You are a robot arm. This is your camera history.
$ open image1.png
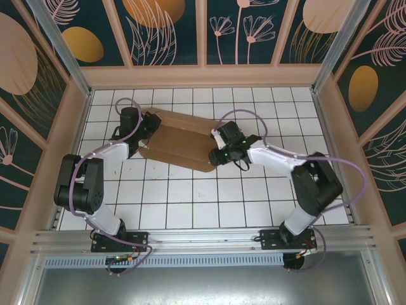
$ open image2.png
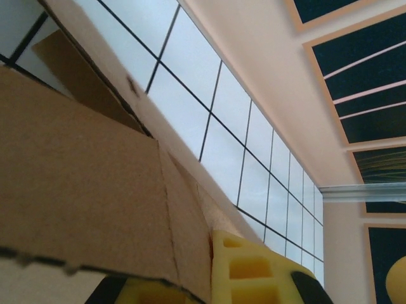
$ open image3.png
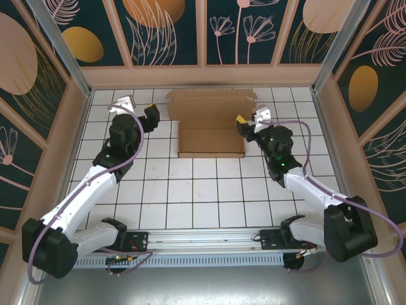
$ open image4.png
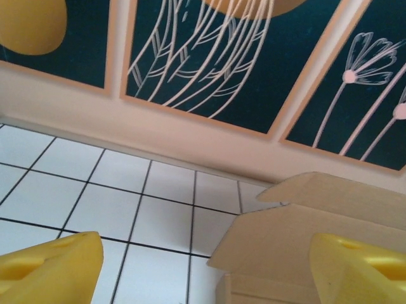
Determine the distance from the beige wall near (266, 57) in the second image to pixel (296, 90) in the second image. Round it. 4 inches
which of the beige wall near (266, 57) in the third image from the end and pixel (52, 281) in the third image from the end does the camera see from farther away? the beige wall near (266, 57) in the third image from the end
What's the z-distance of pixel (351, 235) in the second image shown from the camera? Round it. 29 inches
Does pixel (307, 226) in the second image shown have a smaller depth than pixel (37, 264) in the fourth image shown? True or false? false
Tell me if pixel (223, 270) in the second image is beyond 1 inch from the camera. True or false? true
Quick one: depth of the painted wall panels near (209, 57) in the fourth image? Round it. 18 inches
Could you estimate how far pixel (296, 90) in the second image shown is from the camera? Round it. 18 inches
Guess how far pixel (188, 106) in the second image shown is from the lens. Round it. 12 inches
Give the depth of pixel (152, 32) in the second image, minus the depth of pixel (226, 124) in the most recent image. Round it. -10 inches
